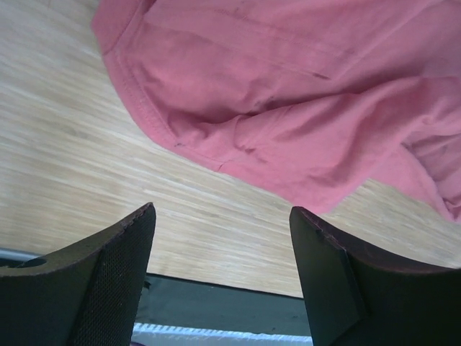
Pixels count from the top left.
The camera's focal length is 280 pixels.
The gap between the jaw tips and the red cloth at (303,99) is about 139 millimeters.
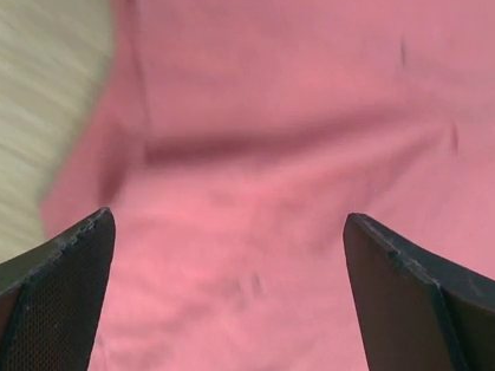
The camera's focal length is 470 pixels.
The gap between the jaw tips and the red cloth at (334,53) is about 167 millimeters.
